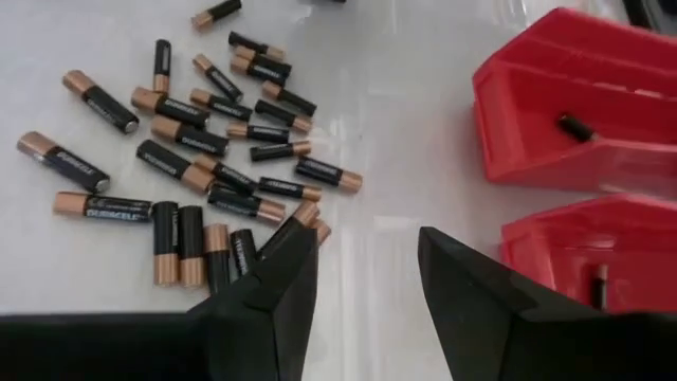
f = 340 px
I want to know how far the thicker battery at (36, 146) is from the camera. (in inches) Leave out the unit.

7.7

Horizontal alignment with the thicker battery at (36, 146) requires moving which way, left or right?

left

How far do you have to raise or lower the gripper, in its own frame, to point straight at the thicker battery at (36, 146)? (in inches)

up by 0.4

